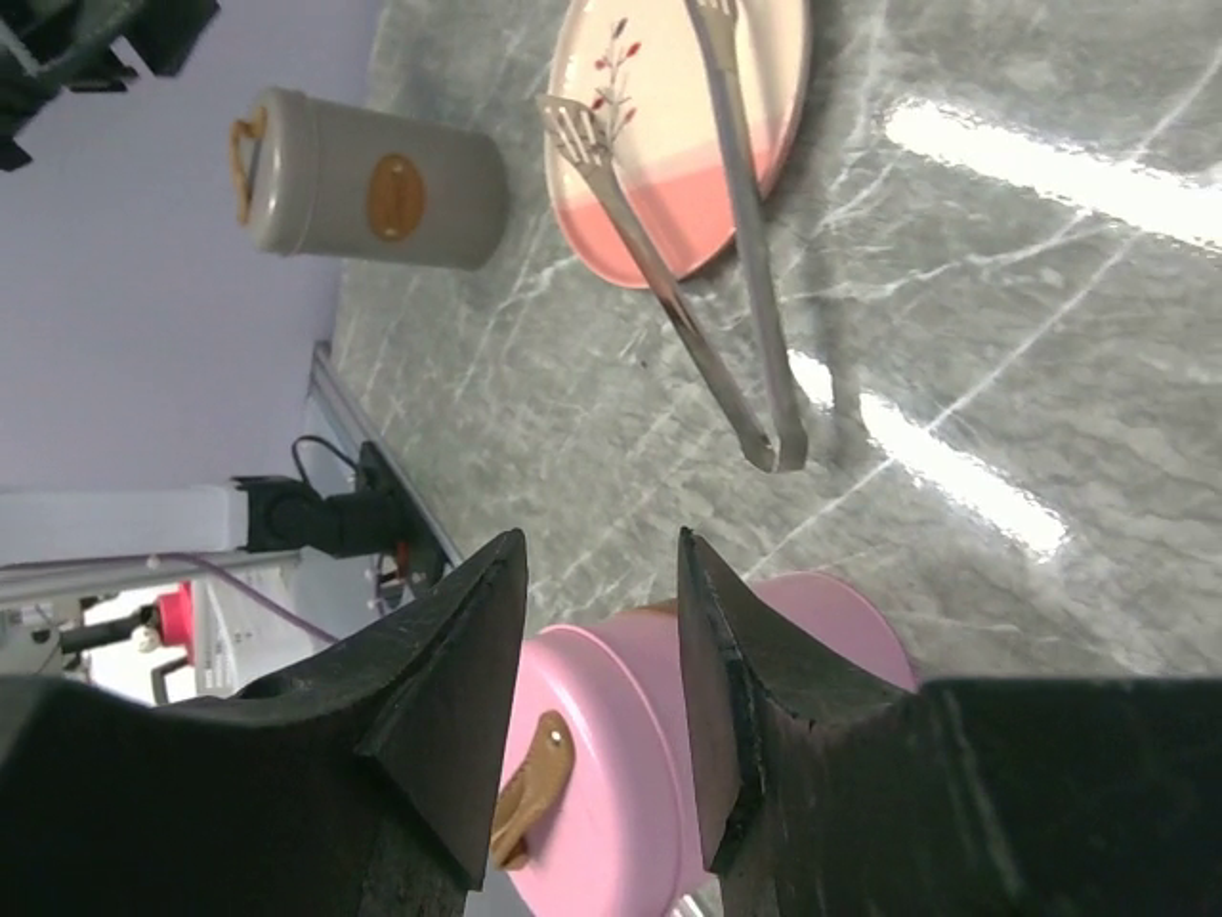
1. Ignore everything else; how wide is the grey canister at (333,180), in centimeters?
around 9.9 centimeters
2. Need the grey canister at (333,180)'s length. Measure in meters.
around 0.184 meters
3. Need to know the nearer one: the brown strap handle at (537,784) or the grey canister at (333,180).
the brown strap handle
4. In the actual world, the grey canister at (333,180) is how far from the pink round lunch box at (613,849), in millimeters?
around 430 millimeters
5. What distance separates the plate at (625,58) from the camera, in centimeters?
around 43.7 centimeters
